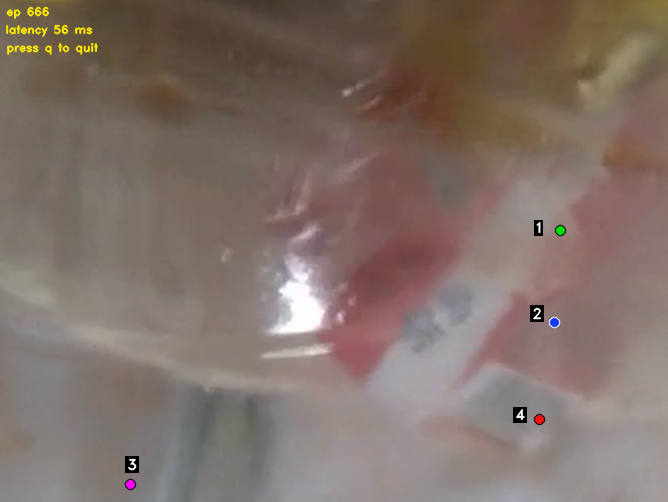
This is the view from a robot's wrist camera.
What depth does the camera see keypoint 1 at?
about 7.1 in
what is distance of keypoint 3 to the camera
about 13.4 in
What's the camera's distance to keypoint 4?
about 8.3 in
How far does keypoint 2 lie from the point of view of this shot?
about 7.7 in
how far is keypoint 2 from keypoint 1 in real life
about 1.1 in
